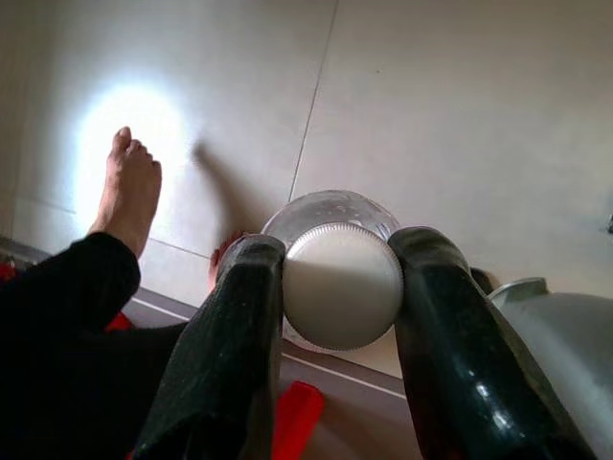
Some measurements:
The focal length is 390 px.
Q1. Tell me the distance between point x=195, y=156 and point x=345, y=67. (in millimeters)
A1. It's about 301 mm.

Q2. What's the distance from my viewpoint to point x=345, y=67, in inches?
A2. It's about 24.3 in away.

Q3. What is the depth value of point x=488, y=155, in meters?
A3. Around 0.589 m.

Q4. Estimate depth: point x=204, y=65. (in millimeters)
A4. I'd say 679 mm.

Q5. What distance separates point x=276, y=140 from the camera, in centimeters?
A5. Approximately 65.7 cm.

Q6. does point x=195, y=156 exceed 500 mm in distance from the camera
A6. Yes.

